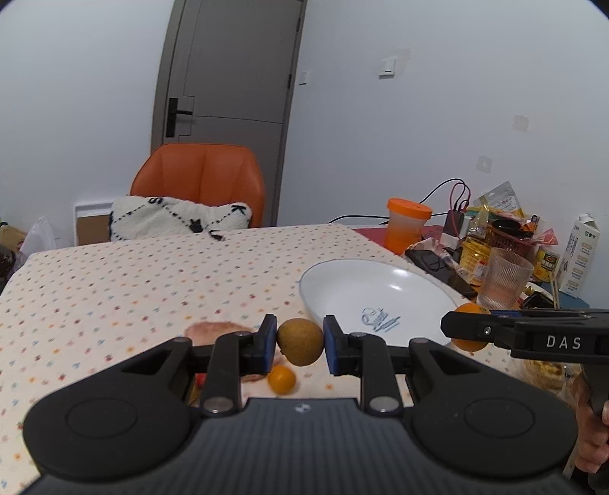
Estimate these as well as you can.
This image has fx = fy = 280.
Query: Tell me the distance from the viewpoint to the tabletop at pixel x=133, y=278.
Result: 35.5 cm
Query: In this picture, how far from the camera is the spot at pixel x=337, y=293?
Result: 37.9 cm
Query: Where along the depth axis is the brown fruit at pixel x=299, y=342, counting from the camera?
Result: 14.0 cm
